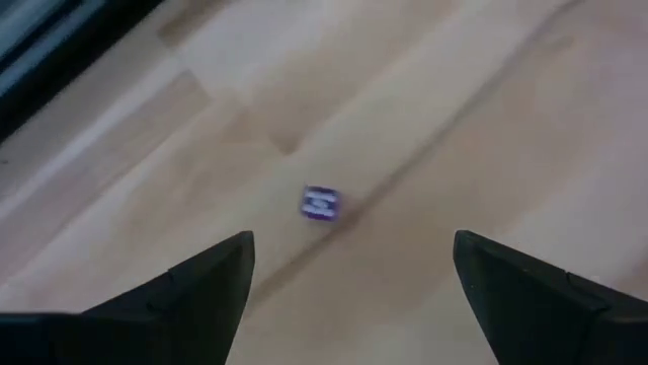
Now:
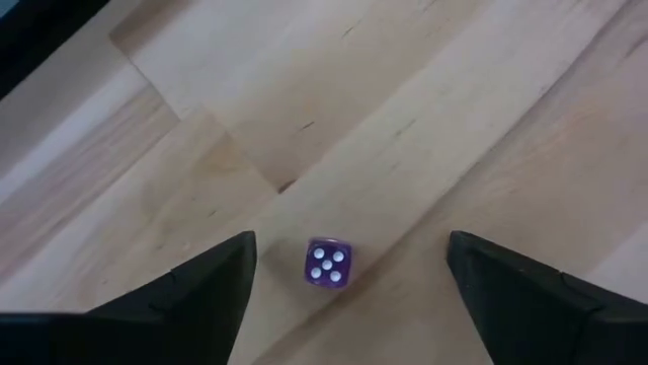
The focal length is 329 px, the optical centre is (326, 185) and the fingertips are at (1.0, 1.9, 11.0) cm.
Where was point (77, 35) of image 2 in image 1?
[134, 32]
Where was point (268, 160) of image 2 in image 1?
[278, 129]
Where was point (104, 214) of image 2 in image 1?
[147, 172]
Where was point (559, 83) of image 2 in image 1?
[500, 73]
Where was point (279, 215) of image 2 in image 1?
[285, 171]
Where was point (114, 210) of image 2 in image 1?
[155, 169]
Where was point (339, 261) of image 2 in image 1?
[332, 201]
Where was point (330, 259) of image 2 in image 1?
[324, 199]
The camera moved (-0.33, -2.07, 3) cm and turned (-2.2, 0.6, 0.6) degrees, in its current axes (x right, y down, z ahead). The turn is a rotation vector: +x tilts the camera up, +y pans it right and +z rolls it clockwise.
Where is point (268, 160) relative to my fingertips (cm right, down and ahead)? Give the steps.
In image 1: (278, 129)
Lens distortion: small
Corrected for the turn = (278, 129) rotated by (2.2, -0.6, -0.6) degrees = (273, 116)
Shift in y = 116 - 160 = -44 px
Pixels from centre = 116 - 185 = -69 px
Depth = (focal length * move down - pixels from centre * move ahead) / shift = (329 * (-2.07) - (-69) * 3) / (-44) = (-681.03 - (-207)) / (-44) = -474.03 / (-44) = 10.8 cm
Right of the camera = (x - centre x) * depth / focal length = (268 - 326) * 10.8 / 329 = -1.9 cm
Down from the camera = (y - centre y) * depth / focal length = (160 - 185) * 10.8 / 329 = -0.8 cm
From the fingertips = (right, down, depth) - fingertips = (-1.9, -0.8, 10.8) - (1.0, 1.9, 11.0) = (-2.9, -2.7, -0.2) cm
Between the fingers? no
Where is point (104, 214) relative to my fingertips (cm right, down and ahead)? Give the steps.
In image 1: (147, 172)
Lens distortion: small
Corrected for the turn = (147, 172) rotated by (2.2, -0.6, -0.6) degrees = (142, 161)
Shift in y = 161 - 214 = -53 px
Pixels from centre = 161 - 185 = -24 px
Depth = (focal length * move down - pixels from centre * move ahead) / shift = (329 * (-2.07) - (-24) * 3) / (-53) = (-681.03 - (-72)) / (-53) = -609.03 / (-53) = 11.5 cm
Right of the camera = (x - centre x) * depth / focal length = (104 - 326) * 11.5 / 329 = -7.8 cm
Down from the camera = (y - centre y) * depth / focal length = (214 - 185) * 11.5 / 329 = 1.0 cm
From the fingertips = (right, down, depth) - fingertips = (-7.8, 1.0, 11.5) - (1.0, 1.9, 11.0) = (-8.8, -0.9, 0.5) cm
Between the fingers? no
